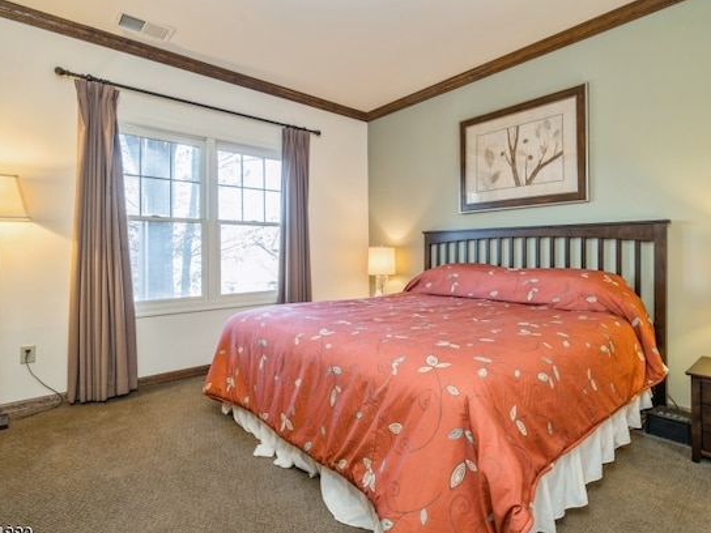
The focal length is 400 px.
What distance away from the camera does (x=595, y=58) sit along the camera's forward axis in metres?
2.71

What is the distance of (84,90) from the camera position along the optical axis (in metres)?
2.92

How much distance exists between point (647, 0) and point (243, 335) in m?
3.19

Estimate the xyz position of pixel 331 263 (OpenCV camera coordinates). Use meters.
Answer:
(-0.25, -0.04, 4.37)

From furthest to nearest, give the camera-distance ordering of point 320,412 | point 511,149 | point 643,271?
point 511,149
point 643,271
point 320,412

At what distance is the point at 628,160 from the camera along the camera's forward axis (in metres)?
2.56

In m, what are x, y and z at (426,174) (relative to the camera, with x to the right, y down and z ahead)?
(0.72, -0.92, 3.96)

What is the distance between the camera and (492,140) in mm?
3334

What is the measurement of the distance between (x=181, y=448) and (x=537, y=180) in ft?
9.72

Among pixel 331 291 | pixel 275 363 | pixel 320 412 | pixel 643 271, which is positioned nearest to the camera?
pixel 320 412

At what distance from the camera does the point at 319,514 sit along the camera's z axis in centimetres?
160

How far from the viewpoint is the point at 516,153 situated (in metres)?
3.16

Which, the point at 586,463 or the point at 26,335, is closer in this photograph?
the point at 586,463

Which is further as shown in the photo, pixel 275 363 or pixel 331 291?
pixel 331 291

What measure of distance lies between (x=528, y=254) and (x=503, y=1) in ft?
5.72

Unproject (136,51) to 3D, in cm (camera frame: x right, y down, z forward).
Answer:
(-165, -163, 316)

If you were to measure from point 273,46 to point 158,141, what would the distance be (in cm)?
120

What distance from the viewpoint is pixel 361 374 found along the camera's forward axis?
4.77 feet

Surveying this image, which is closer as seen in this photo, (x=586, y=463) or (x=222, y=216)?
(x=586, y=463)

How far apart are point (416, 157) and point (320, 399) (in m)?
3.03

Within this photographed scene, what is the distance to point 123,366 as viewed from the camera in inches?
118

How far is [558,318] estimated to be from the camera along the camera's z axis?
6.76 ft

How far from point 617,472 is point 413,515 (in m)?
1.32
